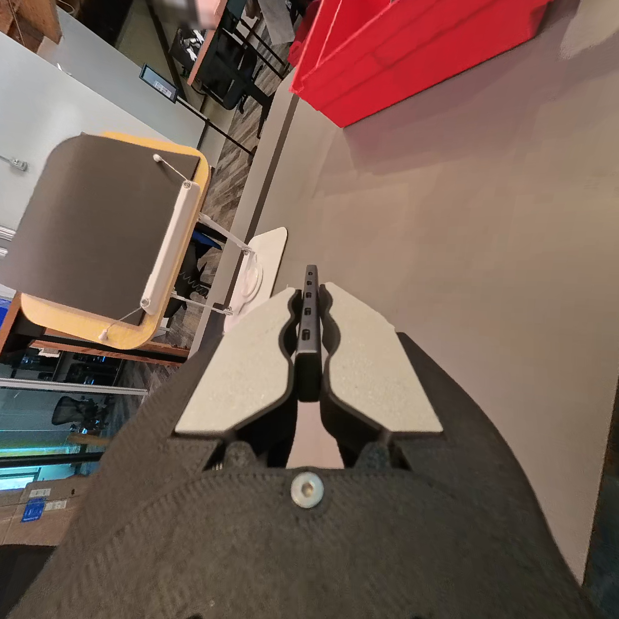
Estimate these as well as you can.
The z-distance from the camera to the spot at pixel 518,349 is 7.2 inches.
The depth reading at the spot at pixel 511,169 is 8.7 inches.
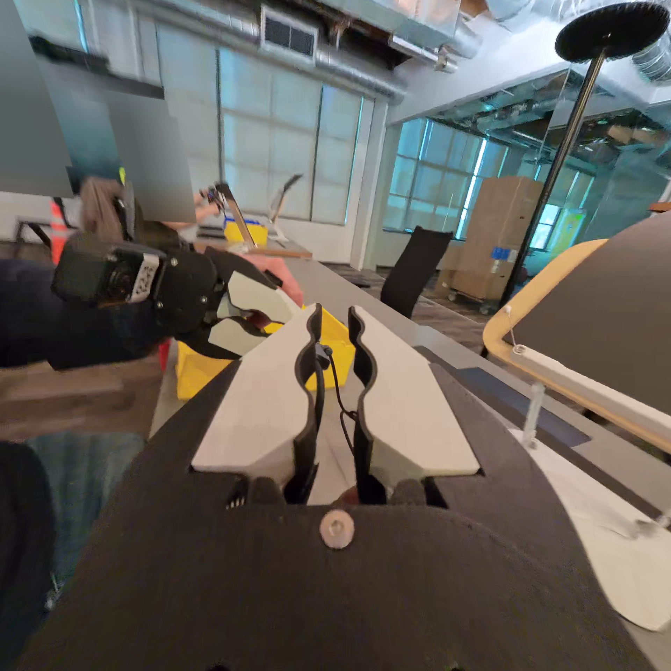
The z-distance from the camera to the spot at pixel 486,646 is 1.5 inches.
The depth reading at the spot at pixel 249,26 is 126.3 inches.
